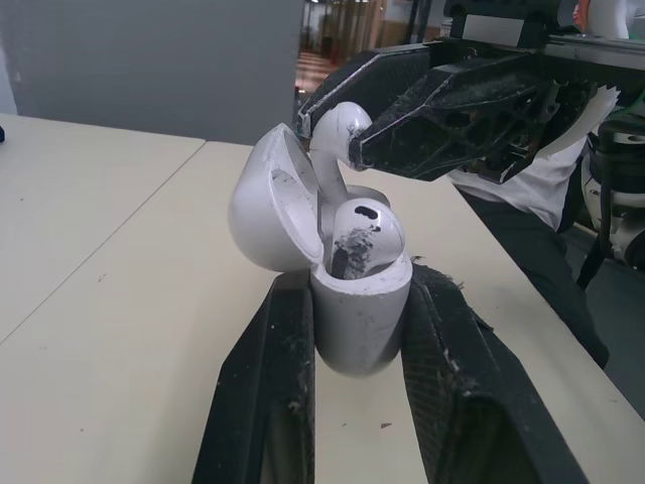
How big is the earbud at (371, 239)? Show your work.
True size ~ 1.4 cm
Endpoints: (332, 238), (405, 241)
Apparent size = sqrt((405 - 332)**2 + (241 - 238)**2) = 73 px
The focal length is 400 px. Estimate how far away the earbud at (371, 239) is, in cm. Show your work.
Distance from the camera = focal length * true size / apparent size = 400 * 1.4 / 73 = 7.7 cm
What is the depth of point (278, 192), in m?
0.08
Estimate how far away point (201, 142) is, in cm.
66.0
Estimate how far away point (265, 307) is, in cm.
7.3
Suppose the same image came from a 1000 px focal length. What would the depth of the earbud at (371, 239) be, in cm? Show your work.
Distance from the camera = focal length * true size / apparent size = 1000 * 1.4 / 73 = 19.2 cm
